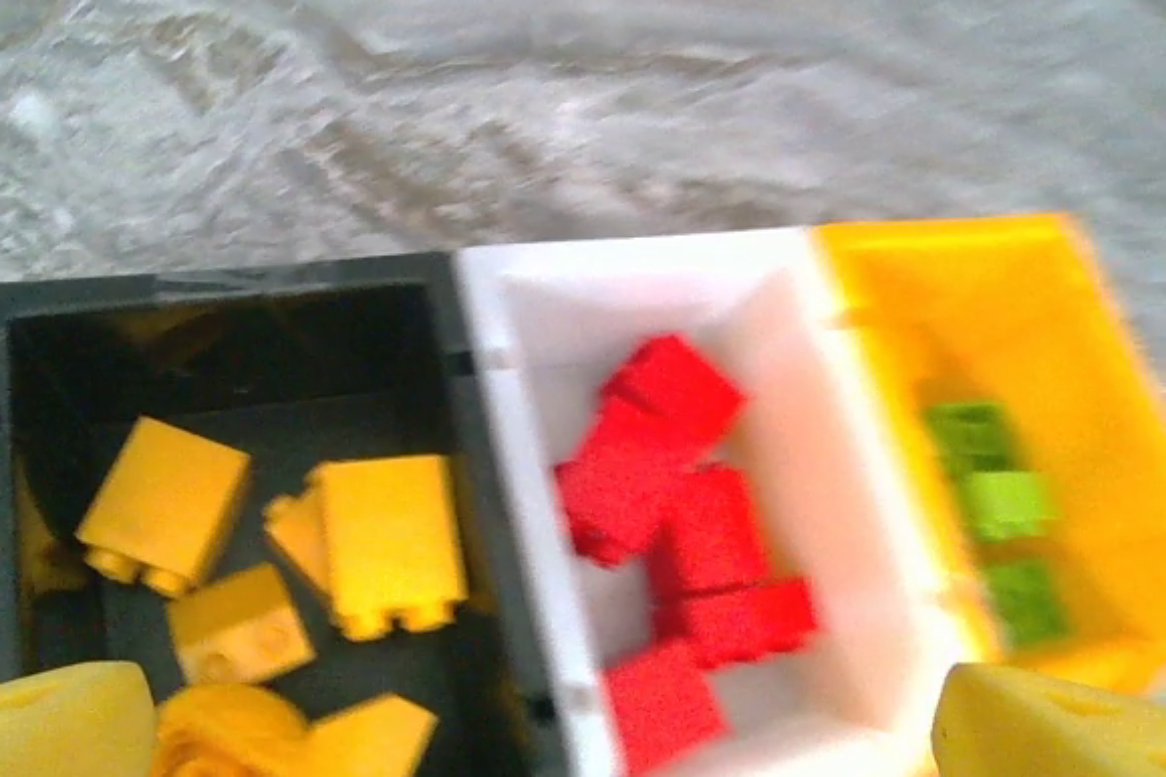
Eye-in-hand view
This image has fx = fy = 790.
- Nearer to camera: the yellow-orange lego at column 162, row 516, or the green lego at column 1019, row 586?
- the yellow-orange lego
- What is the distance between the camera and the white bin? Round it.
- 10in
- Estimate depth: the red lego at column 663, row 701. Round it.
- 9in
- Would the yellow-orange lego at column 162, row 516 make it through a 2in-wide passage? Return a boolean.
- true
